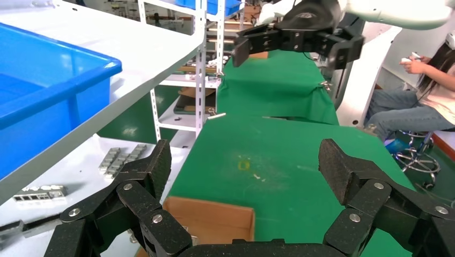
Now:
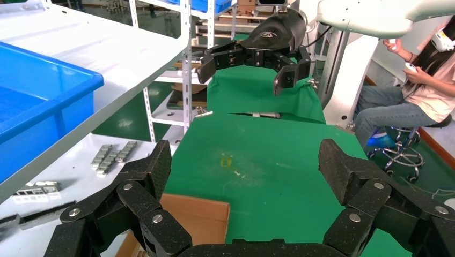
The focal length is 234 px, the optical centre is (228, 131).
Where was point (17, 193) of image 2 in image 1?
[21, 198]
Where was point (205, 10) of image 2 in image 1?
[214, 13]
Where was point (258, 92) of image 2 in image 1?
[269, 95]
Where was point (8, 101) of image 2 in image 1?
[14, 91]
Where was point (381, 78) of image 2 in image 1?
[389, 84]
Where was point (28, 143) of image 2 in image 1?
[36, 131]
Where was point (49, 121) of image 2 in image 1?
[60, 107]
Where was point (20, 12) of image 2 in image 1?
[30, 8]
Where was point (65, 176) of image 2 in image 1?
[71, 181]
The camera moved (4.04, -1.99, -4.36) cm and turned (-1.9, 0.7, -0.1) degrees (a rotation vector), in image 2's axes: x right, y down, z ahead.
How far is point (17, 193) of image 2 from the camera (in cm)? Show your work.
Same point in image 1: (21, 198)
Lens distortion: small
With the camera's turn undone = (21, 198) rotated by (1.9, -0.7, 0.1) degrees = (18, 190)
Disparity in y = 190 − 193 = -3 px, too small to triangulate
Estimated depth ≈ 71.1 cm
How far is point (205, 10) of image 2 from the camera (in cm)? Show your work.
Same point in image 1: (214, 13)
Lens distortion: small
With the camera's turn undone = (214, 13) rotated by (1.9, -0.7, 0.1) degrees = (211, 3)
Disparity in y = 3 − 10 = -7 px, too small to triangulate
Estimated depth ≈ 129.0 cm
